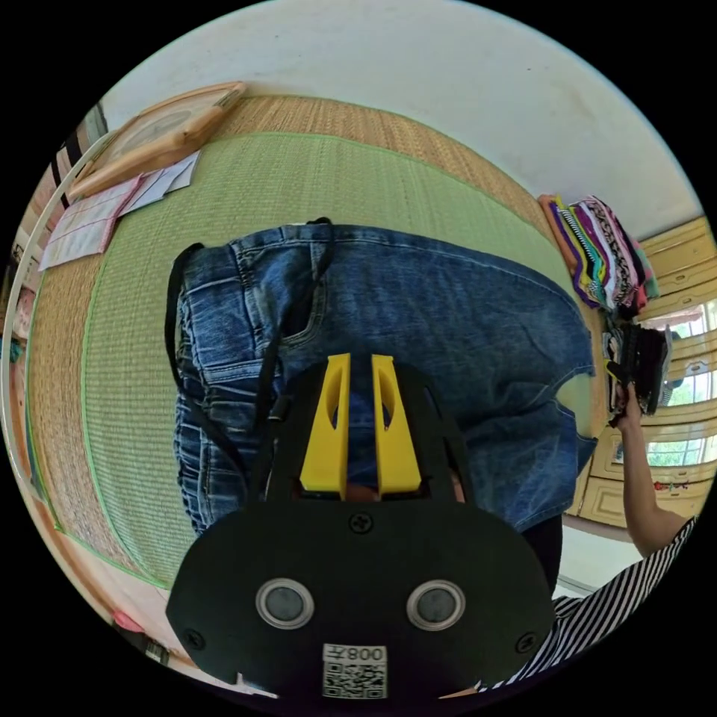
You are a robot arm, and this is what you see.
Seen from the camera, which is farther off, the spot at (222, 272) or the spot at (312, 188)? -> The spot at (312, 188).
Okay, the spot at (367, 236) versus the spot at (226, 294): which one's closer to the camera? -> The spot at (226, 294).
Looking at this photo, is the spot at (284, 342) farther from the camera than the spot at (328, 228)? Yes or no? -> No.
